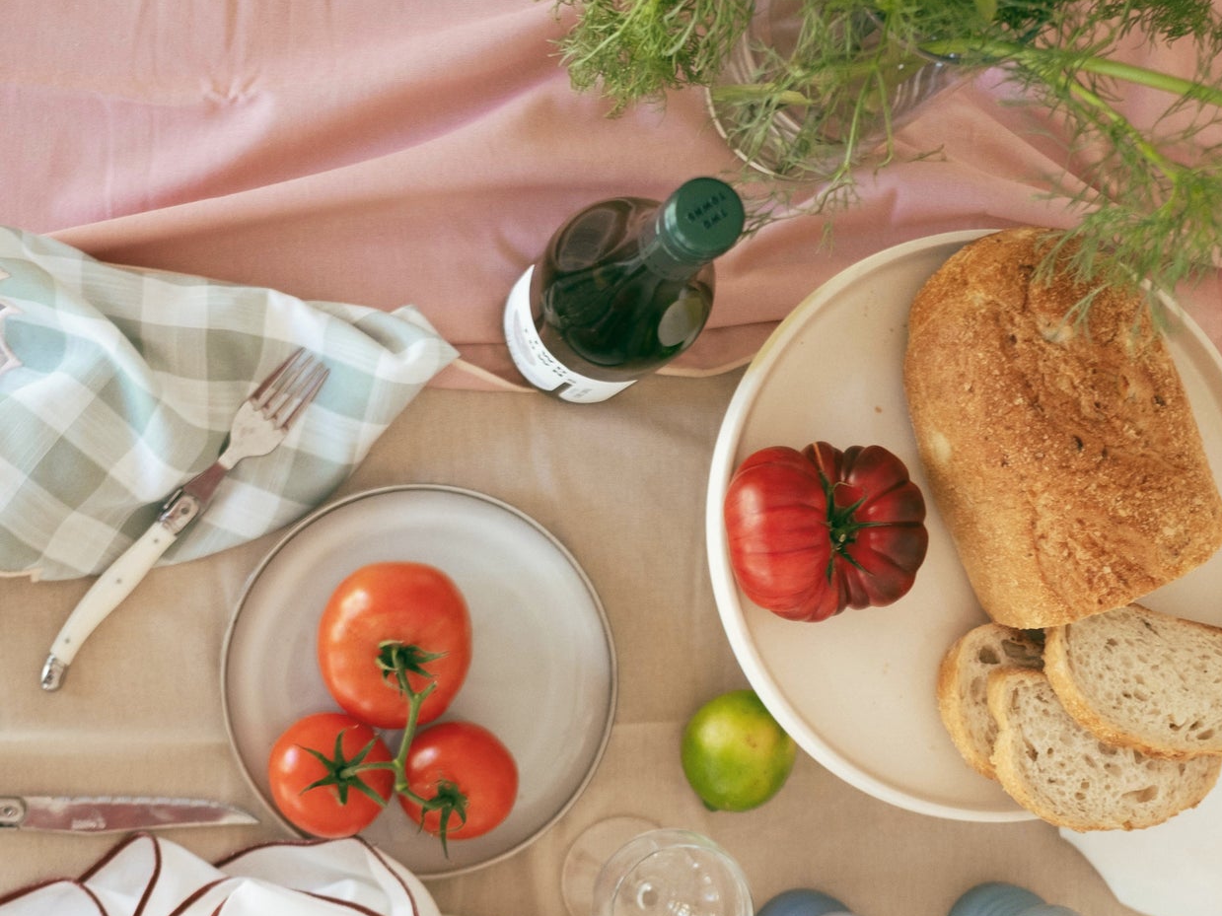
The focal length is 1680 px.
### At what distance from the camera does the grey ceramic plate at (501, 684) appear? In mm, please. Reply in plain English.
846 mm, roughly.

### What's the depth of the cream stoneware plate at (908, 637) in this frame? In mm, please. Reply in plain English.
About 824 mm.

### What distance separates the crusty bread loaf at (1056, 438) from the camera? In mm, please. Reply in plain English.
Estimated at 762 mm.

### Has the surface at (409, 61) got more than 1100 mm of space between it and the camera?
No.

### If I'm looking through this camera, how far away is the surface at (996, 441)? In mm, please. Reply in plain English.
It's 767 mm away.

### Need depth of the surface at (131, 740) from the camera. In mm, please. Reply in plain English.
It's roughly 812 mm from the lens.

### Work out how far the surface at (62, 831) is from the camera's viewpoint. In mm, please. Reply in plain English.
Close to 797 mm.

